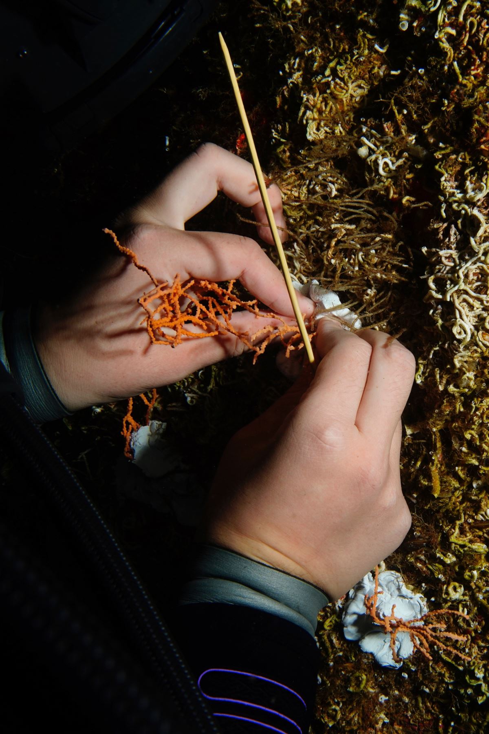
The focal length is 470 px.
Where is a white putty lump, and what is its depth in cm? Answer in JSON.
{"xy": [384, 608], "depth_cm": 23.5}
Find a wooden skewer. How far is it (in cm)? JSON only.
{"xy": [266, 200], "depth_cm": 18.6}
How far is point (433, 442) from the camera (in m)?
0.225
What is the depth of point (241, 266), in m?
0.213
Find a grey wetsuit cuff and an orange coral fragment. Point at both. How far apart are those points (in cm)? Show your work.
Grey wetsuit cuff: pixel (251, 586), depth: about 19.0 cm
Orange coral fragment: pixel (204, 313), depth: about 22.2 cm
Gap across the image: about 11.7 cm
Depth gap = 22.2 - 19.0 = 3.2 cm
Straight-line distance = sqrt(gap across the image^2 + depth gap^2) = sqrt(11.7^2 + 3.2^2) = 12.1 cm
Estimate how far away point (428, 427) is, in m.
0.224
